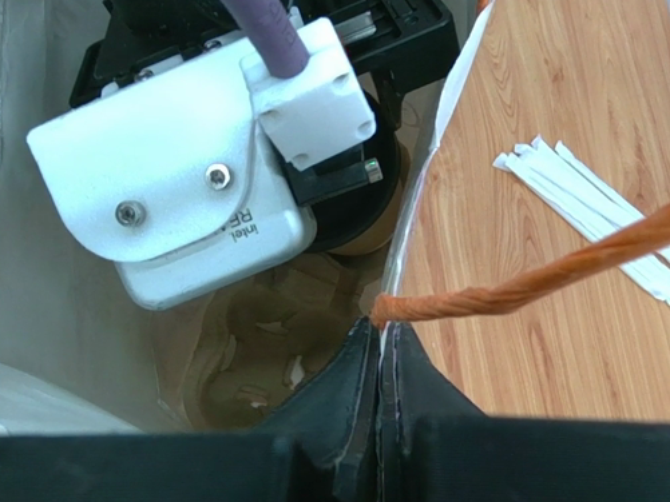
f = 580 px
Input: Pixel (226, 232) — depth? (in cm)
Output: 12.3 centimetres
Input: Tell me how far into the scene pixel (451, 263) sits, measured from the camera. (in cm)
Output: 48.3 centimetres
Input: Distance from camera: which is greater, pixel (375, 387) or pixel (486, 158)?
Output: Pixel (486, 158)
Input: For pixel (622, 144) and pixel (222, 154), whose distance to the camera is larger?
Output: Pixel (622, 144)
